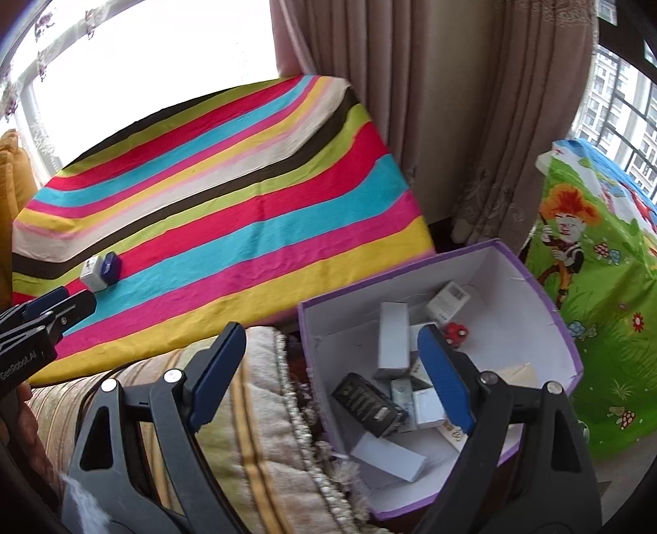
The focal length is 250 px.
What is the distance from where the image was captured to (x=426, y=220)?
1.01 meters

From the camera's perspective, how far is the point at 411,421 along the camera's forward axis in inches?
9.40

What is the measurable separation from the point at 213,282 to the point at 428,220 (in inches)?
36.51

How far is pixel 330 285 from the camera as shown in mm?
286

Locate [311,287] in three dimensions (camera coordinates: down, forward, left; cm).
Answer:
(3.5, 28.5, 2.4)

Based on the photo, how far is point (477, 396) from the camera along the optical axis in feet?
0.21

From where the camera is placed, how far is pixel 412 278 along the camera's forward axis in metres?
0.31

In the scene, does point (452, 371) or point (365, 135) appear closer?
point (452, 371)

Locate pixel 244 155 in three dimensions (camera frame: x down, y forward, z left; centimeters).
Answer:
(-21.4, 48.3, 18.6)

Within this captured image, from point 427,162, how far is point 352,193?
520 mm

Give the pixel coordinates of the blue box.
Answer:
[111, 267]

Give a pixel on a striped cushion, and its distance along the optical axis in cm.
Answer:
(246,411), 14.1 cm

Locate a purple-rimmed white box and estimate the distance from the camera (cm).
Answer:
[534, 288], 26.1 cm

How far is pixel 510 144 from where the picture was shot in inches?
23.50

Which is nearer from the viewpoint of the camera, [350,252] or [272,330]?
[272,330]

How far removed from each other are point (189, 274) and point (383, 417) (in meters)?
0.29

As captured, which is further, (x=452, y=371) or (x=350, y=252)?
(x=350, y=252)

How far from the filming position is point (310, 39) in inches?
16.81

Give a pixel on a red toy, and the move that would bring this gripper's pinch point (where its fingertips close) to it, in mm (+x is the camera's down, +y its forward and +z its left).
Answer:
[456, 332], offset (67, 179, -169)

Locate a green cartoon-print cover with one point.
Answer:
[604,288]

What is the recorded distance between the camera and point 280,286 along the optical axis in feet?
0.94

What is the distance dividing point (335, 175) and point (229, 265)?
0.23 m
